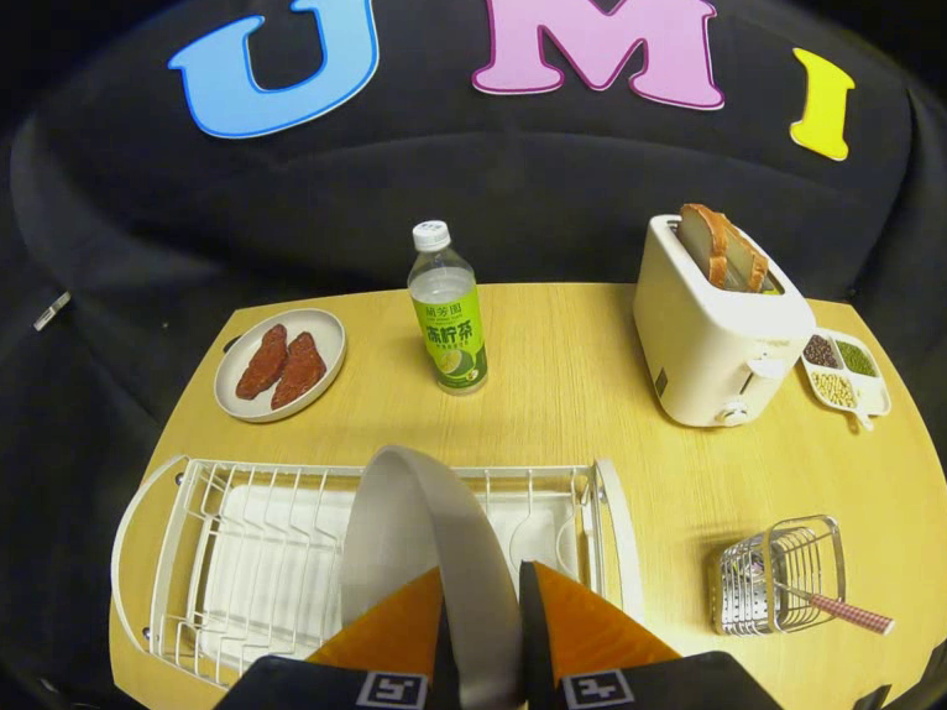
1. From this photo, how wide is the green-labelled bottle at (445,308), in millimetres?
Around 59 mm.
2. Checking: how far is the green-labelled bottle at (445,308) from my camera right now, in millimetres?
Around 346 mm.
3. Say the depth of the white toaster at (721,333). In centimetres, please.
Around 28.7 cm.
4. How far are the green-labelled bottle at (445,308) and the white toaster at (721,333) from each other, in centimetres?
Around 23.7 cm.
